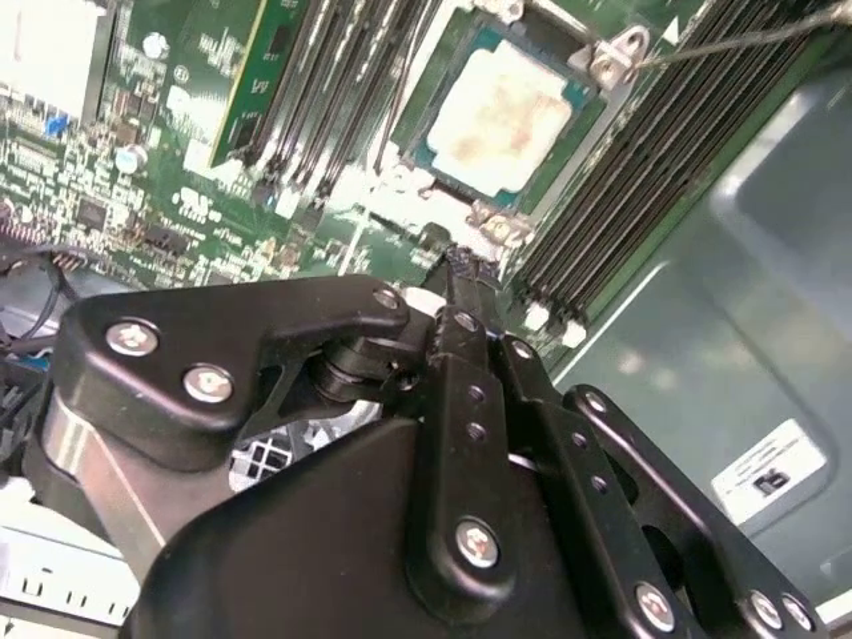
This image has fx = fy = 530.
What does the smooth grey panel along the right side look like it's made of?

Metal, perhaps painted

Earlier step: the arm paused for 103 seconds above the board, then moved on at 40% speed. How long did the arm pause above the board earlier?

103 seconds

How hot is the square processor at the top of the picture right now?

I can't tell its temperature from a photo.

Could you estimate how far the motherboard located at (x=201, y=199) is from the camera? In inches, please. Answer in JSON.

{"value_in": 8.6}

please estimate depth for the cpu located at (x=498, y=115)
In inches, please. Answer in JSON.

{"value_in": 7.5}

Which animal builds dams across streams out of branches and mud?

The beaver

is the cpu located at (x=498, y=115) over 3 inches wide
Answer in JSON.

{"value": false}

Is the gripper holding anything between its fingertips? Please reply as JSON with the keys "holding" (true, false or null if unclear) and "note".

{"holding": null, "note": "the fingertips are close together, and no held object is clearly visible"}

